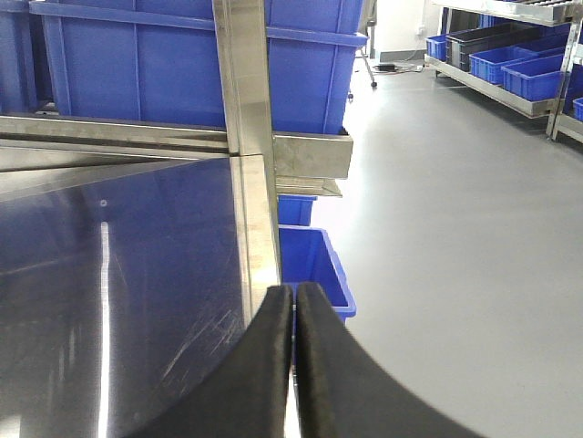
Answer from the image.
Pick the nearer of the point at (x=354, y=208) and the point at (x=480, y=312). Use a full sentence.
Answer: Of the point at (x=354, y=208) and the point at (x=480, y=312), the camera is closer to the point at (x=480, y=312).
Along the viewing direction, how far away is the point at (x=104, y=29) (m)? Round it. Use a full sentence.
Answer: From where the picture was taken, the point at (x=104, y=29) is about 0.6 metres away.
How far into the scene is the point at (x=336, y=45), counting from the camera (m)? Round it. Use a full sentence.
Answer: The range from the camera to the point at (x=336, y=45) is 0.7 metres.
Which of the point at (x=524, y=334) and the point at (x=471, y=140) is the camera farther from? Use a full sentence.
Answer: When the point at (x=524, y=334) and the point at (x=471, y=140) are compared by camera distance, the farther is the point at (x=471, y=140).
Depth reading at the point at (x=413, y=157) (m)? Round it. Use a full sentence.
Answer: The range from the camera to the point at (x=413, y=157) is 2.7 metres.
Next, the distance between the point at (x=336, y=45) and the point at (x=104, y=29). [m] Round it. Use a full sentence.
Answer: The distance separating the point at (x=336, y=45) and the point at (x=104, y=29) is roughly 0.3 metres.
